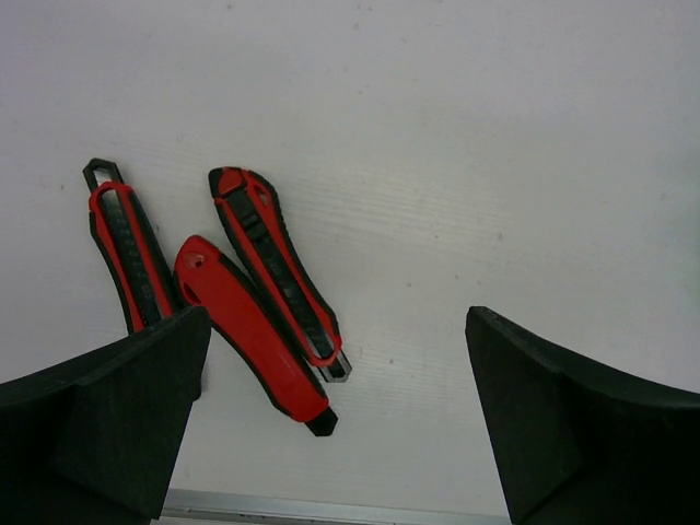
### On which side should I place a label so it stays clear of the handle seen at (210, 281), right or left?
right

### Relative to the handle, is the camera's pointing error a leftward one?
no

